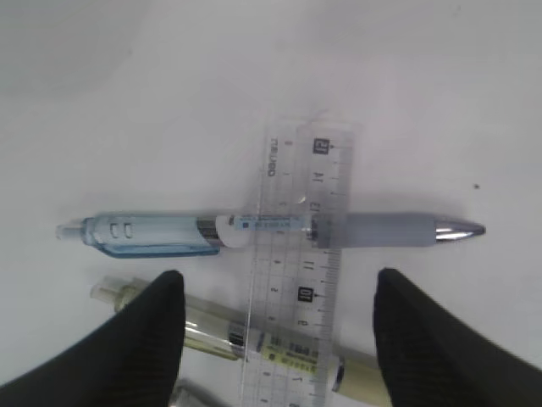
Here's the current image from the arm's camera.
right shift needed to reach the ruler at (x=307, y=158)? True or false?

True

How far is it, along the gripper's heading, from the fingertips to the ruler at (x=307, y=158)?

40 millimetres or so.

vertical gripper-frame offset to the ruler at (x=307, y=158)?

A correction of 30 millimetres up.

